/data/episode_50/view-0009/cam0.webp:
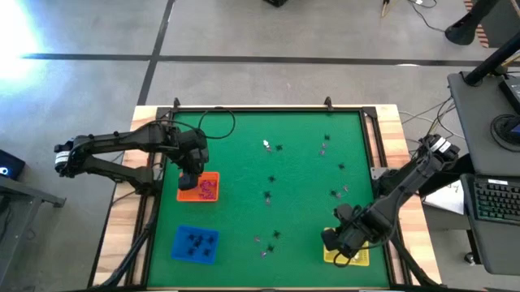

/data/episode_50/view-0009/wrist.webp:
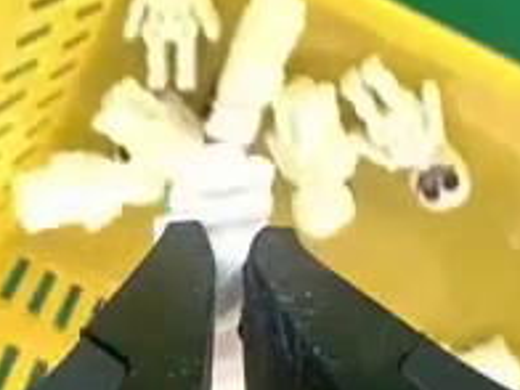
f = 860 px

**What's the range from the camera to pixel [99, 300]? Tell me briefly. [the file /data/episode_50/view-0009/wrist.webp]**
The depth is 20.9 centimeters.

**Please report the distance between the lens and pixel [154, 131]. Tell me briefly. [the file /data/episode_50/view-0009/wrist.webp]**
17.5 centimeters, roughly.

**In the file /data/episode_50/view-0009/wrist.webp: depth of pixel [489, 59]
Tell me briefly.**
It's about 12.4 centimeters away.

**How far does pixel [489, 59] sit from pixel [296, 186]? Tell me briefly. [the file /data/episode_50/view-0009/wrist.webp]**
It comes to 7.1 centimeters.

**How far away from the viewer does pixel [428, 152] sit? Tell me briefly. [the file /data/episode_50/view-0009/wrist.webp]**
It's about 17.8 centimeters away.

